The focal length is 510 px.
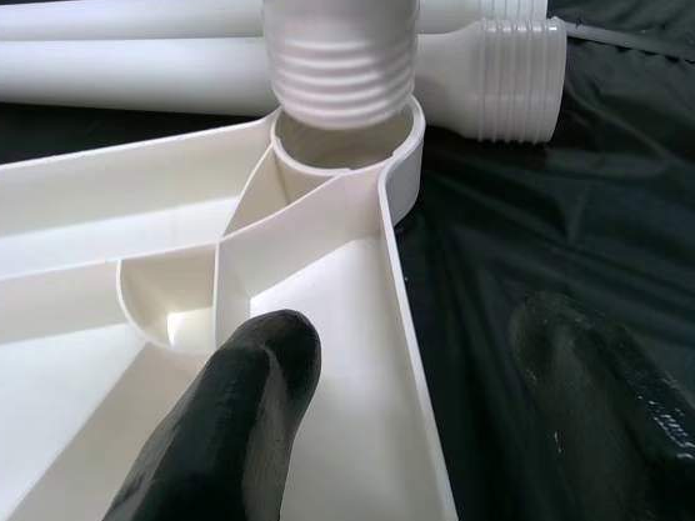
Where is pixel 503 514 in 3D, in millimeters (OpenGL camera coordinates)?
(42, -68, -135)

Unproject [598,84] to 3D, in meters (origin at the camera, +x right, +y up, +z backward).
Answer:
(0.119, 0.084, -0.233)

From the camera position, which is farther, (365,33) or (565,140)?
(565,140)

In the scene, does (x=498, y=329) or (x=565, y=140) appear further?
(x=565, y=140)

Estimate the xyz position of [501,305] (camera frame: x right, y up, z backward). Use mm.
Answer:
(52, -15, -169)

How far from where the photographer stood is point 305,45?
0.494 ft

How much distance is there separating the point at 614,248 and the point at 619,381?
126 mm

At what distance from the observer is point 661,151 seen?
0.20m

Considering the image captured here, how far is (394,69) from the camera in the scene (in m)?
0.16

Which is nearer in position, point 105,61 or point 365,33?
point 365,33

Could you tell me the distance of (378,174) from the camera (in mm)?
166

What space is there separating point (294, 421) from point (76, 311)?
0.357ft

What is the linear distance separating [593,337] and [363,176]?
0.10 meters

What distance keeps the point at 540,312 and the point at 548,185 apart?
126 millimetres

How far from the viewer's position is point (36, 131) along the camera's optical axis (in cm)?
24.7

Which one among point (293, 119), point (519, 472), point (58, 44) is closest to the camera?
point (519, 472)

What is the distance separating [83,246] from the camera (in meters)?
0.21

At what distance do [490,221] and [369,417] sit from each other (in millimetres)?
89

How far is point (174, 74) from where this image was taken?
0.23 metres

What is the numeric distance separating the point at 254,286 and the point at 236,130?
62mm

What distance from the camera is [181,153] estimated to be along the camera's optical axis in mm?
196

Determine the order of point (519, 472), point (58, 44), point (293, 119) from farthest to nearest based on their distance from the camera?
point (58, 44), point (293, 119), point (519, 472)

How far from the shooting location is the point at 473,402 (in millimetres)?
153
